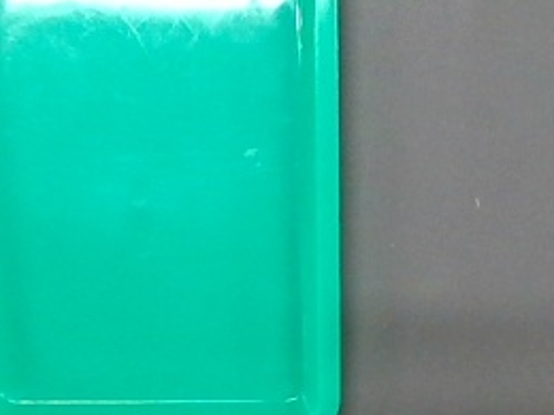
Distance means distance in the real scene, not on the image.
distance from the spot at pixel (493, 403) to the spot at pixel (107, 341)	27 cm
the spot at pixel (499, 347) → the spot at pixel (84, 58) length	34 cm
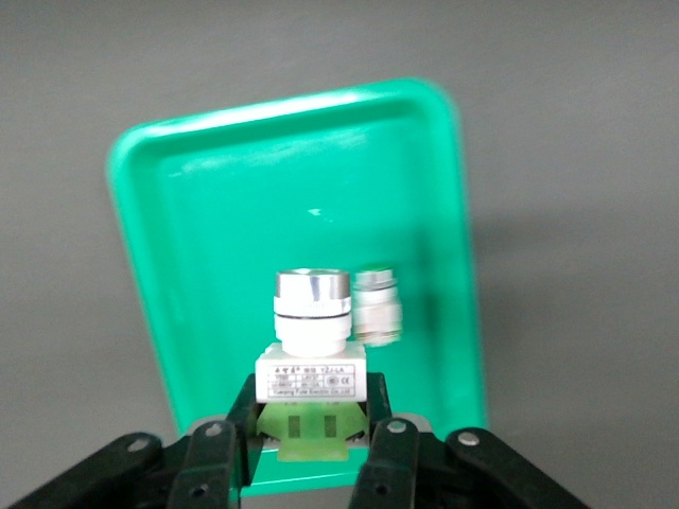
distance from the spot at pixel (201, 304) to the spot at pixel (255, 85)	19 cm
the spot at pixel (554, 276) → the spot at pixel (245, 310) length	27 cm
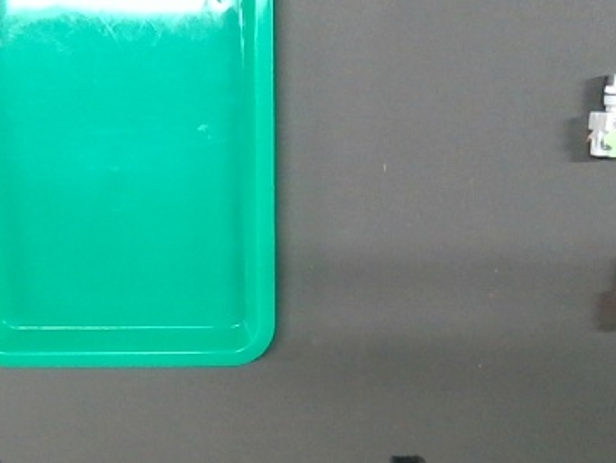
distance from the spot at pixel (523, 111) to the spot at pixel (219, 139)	25 cm
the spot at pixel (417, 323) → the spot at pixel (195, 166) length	24 cm
